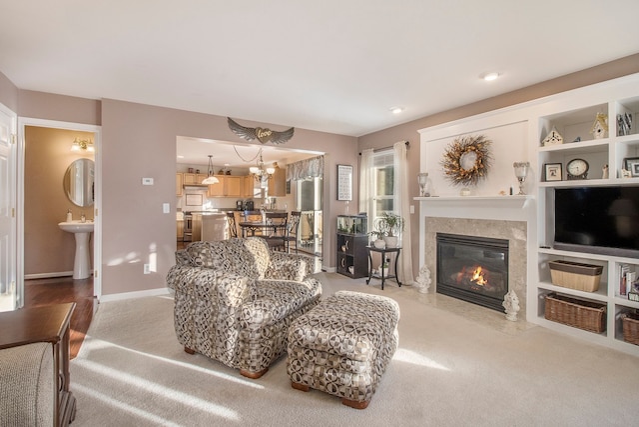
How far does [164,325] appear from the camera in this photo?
3133 mm

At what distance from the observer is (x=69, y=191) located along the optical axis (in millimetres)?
5281

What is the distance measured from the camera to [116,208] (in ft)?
13.0

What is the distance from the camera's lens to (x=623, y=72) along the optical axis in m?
2.77

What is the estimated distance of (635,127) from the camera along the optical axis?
291 centimetres

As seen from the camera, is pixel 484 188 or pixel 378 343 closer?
pixel 378 343

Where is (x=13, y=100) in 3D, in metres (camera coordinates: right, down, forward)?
(-3.31, -1.22, 3.48)

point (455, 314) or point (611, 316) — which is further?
point (455, 314)

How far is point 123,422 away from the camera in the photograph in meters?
1.74

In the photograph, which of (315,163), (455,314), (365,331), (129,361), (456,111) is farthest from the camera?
(315,163)

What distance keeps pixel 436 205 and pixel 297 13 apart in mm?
3073

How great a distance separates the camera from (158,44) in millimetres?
2592

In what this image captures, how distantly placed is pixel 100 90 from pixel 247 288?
3.09 metres

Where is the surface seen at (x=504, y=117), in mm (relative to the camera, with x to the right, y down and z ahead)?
(2059, -1066, 3570)

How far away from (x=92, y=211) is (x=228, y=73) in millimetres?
4033

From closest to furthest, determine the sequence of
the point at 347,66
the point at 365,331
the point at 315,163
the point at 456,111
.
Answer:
the point at 365,331 < the point at 347,66 < the point at 456,111 < the point at 315,163

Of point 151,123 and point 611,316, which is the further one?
point 151,123

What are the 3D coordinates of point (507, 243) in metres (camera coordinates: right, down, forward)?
(2.10, 0.33, 3.59)

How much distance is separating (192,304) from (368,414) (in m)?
1.43

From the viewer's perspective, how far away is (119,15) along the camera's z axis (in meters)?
2.21

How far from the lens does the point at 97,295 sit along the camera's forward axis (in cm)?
401

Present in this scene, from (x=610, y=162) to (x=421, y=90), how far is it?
1.84m

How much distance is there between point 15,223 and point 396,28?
437 cm
